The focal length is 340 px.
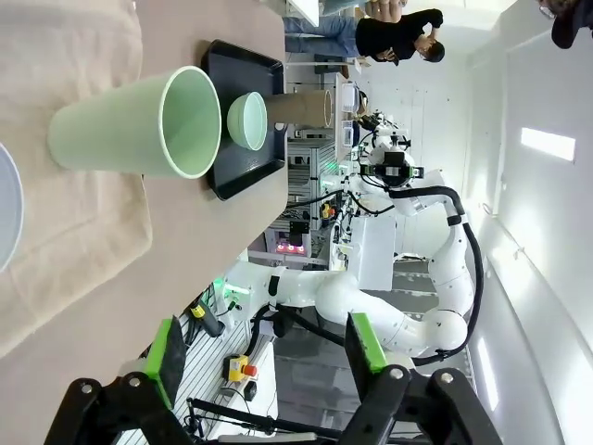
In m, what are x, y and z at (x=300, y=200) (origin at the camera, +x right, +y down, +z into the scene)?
(0.047, -0.197, 2.481)

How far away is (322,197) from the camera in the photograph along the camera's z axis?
7.850ft

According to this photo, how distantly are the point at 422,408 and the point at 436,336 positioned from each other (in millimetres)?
873

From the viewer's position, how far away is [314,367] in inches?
148.17

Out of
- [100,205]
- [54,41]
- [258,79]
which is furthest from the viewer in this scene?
[258,79]

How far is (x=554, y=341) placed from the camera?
1.87 meters

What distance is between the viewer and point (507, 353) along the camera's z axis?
8.593 feet

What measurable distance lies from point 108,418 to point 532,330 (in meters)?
3.11

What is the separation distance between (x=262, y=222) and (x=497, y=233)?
343.7cm

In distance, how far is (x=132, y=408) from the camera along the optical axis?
0.08 m

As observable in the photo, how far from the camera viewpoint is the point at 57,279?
0.902 ft

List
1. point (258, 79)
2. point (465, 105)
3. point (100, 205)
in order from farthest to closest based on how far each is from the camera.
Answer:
point (465, 105) → point (258, 79) → point (100, 205)

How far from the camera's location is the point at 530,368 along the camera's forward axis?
212.9cm

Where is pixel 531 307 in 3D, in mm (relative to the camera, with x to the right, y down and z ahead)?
(2050, 691, 2347)

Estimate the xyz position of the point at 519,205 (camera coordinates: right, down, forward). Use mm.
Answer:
(2209, -217, 2788)

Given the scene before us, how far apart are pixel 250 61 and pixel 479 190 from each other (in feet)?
13.76

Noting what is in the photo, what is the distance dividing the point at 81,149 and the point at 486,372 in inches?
152.74

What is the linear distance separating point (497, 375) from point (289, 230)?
8.333 ft

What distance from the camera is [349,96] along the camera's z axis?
84.88 inches

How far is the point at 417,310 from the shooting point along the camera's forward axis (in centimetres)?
451.1

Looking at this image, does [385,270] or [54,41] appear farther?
[385,270]

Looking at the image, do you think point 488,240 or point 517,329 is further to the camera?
point 488,240

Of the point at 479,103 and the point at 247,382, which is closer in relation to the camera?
the point at 247,382
